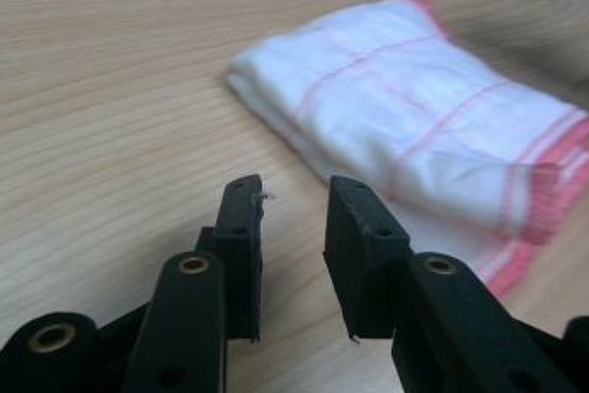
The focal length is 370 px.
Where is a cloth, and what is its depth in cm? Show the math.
Position in the image: (399, 114)
Edge pixels: (302, 27), (557, 223)
Apparent size = sqrt((557 - 302)^2 + (223 - 27)^2) = 322 px
True size ≈ 13.1 cm
Depth = focal length * true size / apparent size = 370 * 13.1 / 322 = 15.1 cm
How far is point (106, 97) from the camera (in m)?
0.15
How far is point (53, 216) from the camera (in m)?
0.12
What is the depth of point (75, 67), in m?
0.16
